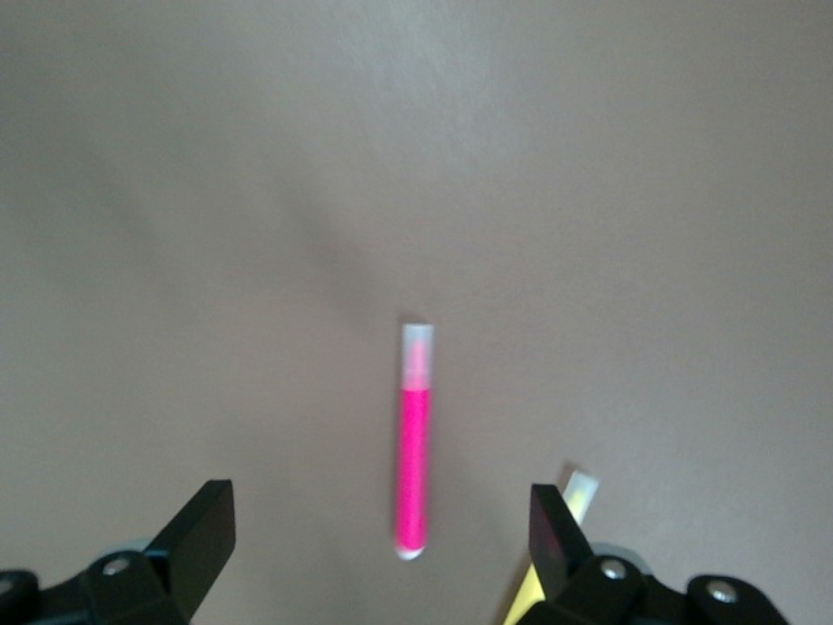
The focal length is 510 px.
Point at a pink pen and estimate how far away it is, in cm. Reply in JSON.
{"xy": [411, 481], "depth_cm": 28.2}
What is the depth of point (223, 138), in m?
0.272
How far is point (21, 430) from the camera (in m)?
0.284
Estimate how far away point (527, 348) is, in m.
0.282
